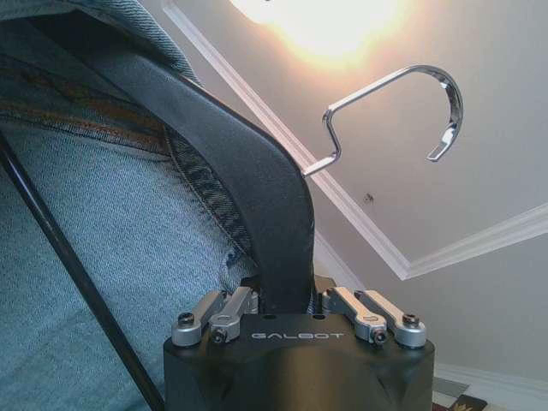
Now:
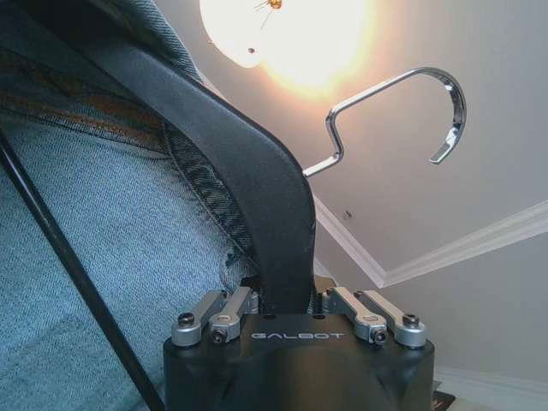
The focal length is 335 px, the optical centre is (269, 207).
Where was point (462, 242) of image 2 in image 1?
[504, 224]
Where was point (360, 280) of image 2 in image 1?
[379, 272]
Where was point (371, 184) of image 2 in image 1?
[396, 161]
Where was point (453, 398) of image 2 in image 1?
[484, 404]
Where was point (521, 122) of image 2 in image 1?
out of view
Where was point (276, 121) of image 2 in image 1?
[291, 96]
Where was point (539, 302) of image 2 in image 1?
out of view
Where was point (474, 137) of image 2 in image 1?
[529, 91]
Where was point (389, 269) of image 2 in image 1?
[412, 259]
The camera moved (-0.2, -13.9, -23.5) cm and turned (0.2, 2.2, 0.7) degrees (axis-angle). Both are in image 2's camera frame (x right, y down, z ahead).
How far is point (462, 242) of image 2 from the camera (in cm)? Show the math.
Match in image 1: (504, 224)
Lens distortion: small
Corrected for the turn = (504, 224) rotated by (-0.2, -2.2, -0.7) degrees = (486, 222)
Shift in x = 486 − 462 = 24 px
Pixels from centre = 486 − 269 = 217 px
Depth = (focal length × move right − pixels from centre × move ahead) ÷ shift = (335 × (-0.2) − 217 × (-23.5)) ÷ 24 = (-67 − (-5099.5)) ÷ 24 = 5032.5 ÷ 24 = 209.7 cm
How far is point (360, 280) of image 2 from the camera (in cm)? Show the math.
Match in image 1: (379, 272)
Lens distortion: small
Corrected for the turn = (379, 272) rotated by (-0.2, -2.2, -0.7) degrees = (366, 271)
Shift in y = 271 − 280 = -9 px, too small to triangulate
Estimated depth ≈ 341.1 cm
